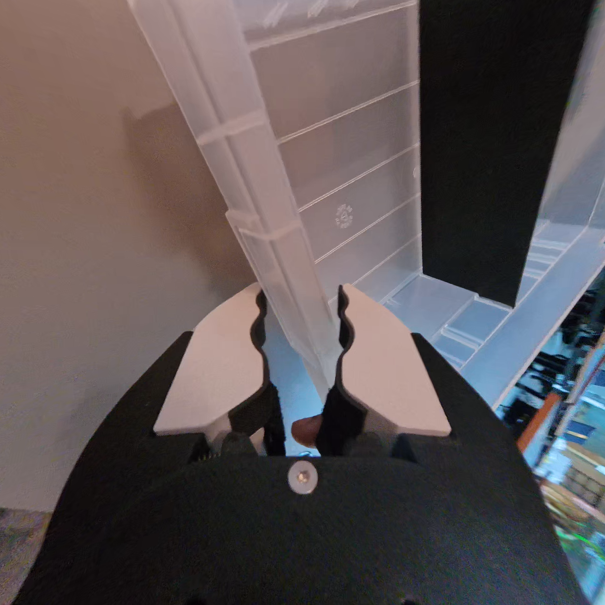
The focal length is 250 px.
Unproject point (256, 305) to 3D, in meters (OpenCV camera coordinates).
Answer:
(-0.020, 0.001, 0.108)

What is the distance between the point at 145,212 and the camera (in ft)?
0.347

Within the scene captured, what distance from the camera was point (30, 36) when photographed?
7.5 centimetres

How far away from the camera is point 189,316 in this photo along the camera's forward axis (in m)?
0.132

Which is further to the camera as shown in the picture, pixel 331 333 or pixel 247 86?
pixel 331 333

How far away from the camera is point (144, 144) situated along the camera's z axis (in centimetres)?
9.8

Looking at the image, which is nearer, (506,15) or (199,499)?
(199,499)

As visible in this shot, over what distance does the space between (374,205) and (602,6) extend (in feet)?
0.696

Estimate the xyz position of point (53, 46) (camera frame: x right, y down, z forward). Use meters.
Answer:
(-0.076, -0.078, 0.078)

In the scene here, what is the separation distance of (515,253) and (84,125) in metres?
0.222

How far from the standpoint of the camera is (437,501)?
0.047 meters

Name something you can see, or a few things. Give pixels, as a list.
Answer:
- clear plastic bin (235,147)

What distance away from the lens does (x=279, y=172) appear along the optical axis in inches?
3.27

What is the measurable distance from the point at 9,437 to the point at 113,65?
0.150 m

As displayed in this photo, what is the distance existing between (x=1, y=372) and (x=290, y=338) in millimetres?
115

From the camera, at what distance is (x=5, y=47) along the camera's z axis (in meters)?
0.073

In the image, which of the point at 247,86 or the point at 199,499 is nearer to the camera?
the point at 199,499

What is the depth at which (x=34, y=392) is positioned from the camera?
106 mm
